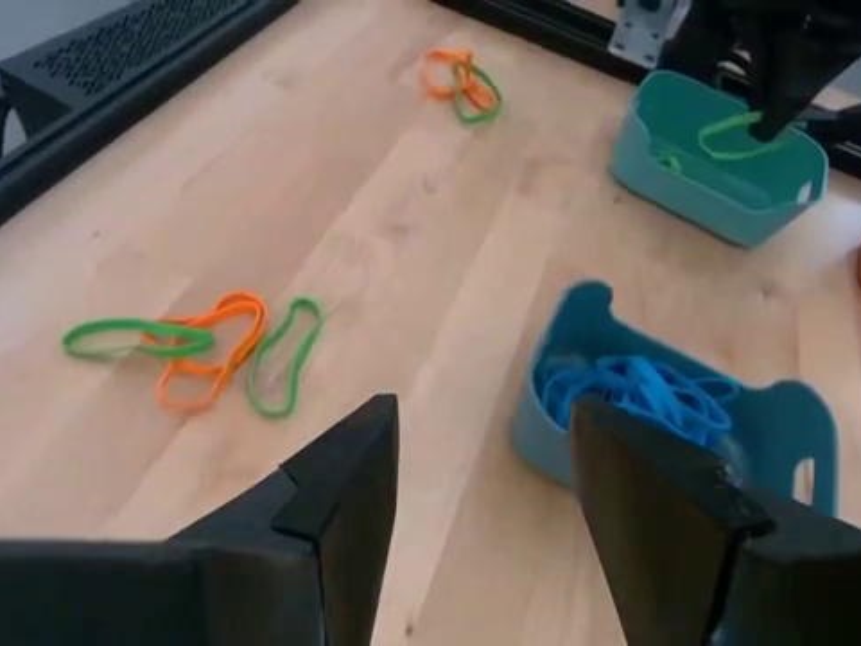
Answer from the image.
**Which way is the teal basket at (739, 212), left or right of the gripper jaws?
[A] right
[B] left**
[A] right

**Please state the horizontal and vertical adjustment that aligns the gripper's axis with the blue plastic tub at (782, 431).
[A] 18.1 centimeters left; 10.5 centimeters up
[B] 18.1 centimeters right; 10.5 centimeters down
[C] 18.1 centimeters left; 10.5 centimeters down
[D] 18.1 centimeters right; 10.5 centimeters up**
[B] 18.1 centimeters right; 10.5 centimeters down

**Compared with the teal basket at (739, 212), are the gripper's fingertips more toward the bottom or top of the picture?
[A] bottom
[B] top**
[A] bottom

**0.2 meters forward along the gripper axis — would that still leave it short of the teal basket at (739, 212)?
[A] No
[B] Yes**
[B] Yes

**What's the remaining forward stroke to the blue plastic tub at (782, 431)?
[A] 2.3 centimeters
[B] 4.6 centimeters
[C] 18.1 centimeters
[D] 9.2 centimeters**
[C] 18.1 centimeters

